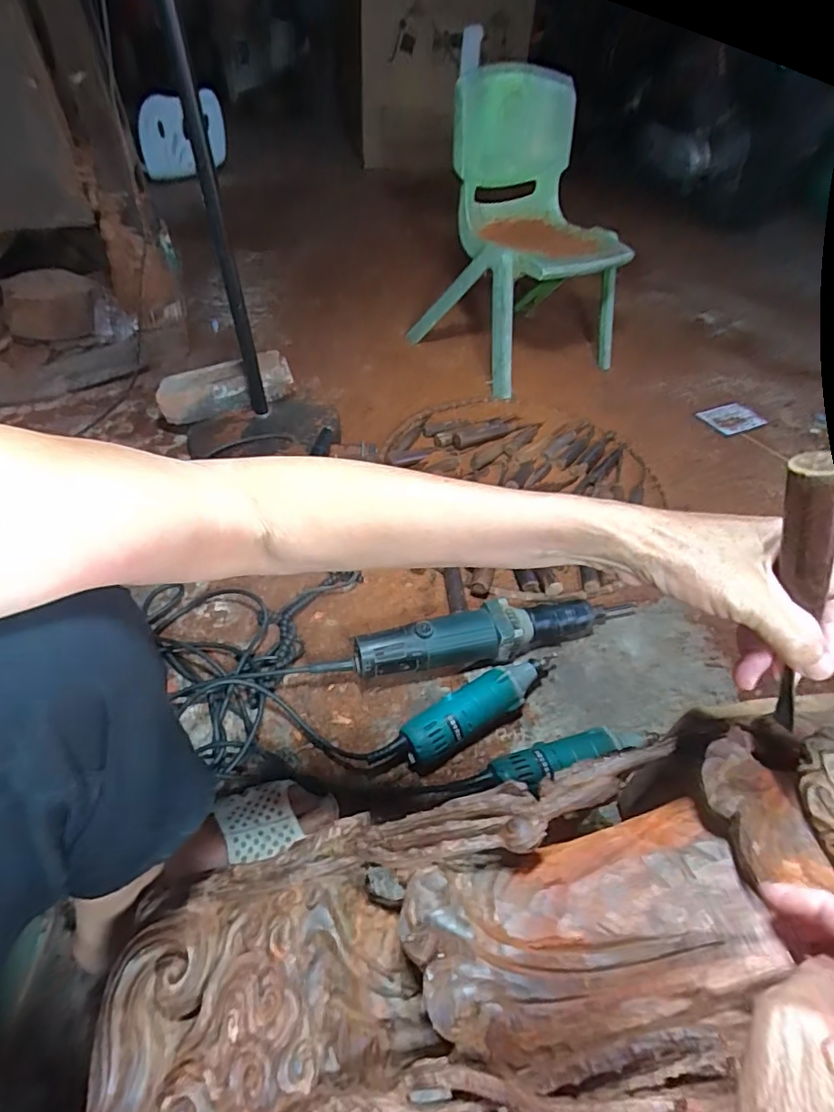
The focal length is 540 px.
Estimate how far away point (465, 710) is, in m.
0.620
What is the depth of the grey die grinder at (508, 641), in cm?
70.8
